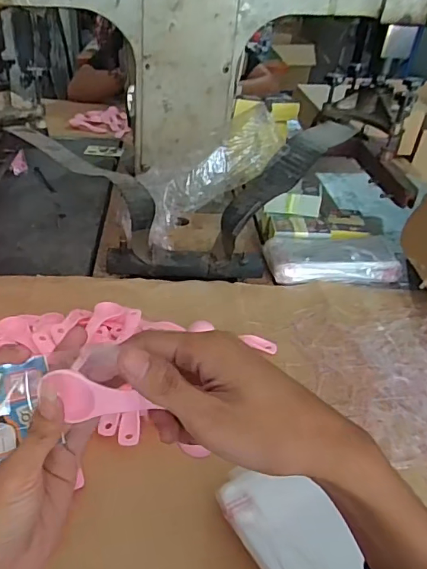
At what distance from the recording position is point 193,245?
2.658ft

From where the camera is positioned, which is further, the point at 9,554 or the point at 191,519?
the point at 191,519

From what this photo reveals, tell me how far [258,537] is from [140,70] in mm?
738

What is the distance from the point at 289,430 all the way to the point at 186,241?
61.3 centimetres

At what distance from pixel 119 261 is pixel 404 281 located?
0.435m

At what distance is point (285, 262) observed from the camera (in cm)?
72.4

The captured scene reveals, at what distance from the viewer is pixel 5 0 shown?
74.1 cm

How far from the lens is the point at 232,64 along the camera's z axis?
0.823 metres

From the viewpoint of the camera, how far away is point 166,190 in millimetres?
722

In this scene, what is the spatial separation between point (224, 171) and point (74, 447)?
1.713 feet

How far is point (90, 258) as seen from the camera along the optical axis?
0.733 meters

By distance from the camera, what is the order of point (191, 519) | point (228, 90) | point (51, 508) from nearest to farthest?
point (51, 508) → point (191, 519) → point (228, 90)

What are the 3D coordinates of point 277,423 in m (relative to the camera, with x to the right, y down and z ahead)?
(0.031, 0.069, 0.226)

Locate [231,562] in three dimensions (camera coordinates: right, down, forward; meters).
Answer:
(0.014, 0.221, 0.351)

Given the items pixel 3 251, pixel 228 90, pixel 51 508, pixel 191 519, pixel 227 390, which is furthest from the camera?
pixel 228 90

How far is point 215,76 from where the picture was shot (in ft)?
2.707

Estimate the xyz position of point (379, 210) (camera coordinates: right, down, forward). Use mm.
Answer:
(313, -136, 952)

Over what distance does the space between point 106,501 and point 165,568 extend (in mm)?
77

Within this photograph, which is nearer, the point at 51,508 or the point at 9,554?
the point at 9,554

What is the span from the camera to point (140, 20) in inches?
30.56

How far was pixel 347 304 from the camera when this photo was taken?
0.679m

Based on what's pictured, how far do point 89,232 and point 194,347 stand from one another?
2.007ft

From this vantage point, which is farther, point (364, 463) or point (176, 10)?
point (176, 10)
